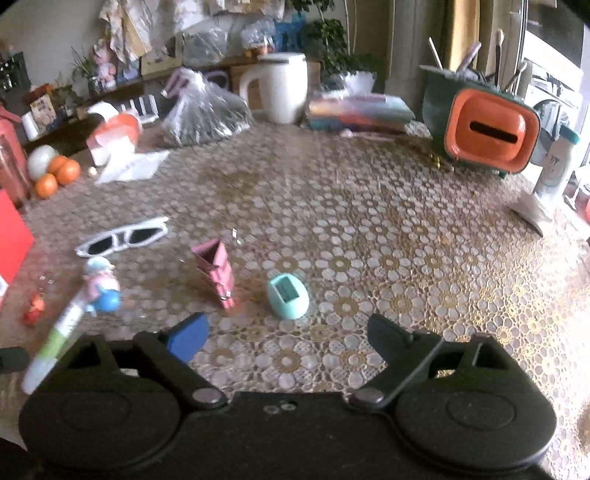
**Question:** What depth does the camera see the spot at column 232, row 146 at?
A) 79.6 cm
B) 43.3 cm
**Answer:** B

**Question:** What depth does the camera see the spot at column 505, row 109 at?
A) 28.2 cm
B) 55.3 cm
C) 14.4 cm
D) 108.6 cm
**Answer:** A

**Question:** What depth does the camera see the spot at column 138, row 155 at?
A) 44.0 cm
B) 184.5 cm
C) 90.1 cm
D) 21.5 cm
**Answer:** A

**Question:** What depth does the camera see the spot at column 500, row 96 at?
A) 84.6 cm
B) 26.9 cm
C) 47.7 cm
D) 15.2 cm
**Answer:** B

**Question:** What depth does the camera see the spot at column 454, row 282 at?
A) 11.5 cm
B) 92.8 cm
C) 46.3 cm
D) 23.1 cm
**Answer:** D

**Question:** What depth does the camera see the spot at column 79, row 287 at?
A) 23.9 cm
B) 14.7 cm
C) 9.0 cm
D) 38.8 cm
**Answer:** A

